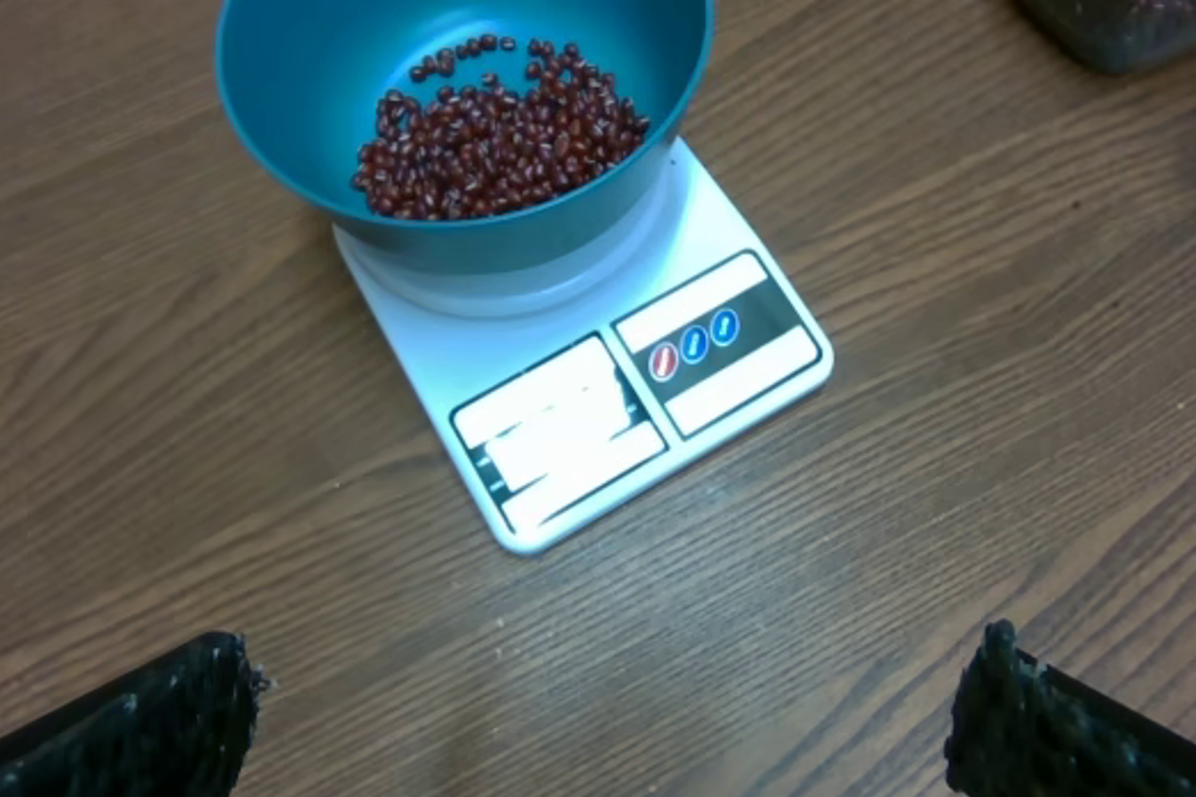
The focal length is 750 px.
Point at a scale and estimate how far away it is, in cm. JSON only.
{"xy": [592, 374], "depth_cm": 29.2}
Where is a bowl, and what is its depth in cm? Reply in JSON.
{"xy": [317, 56], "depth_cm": 28.7}
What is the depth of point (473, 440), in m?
0.285
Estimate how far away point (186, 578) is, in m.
0.290
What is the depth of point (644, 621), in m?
0.279
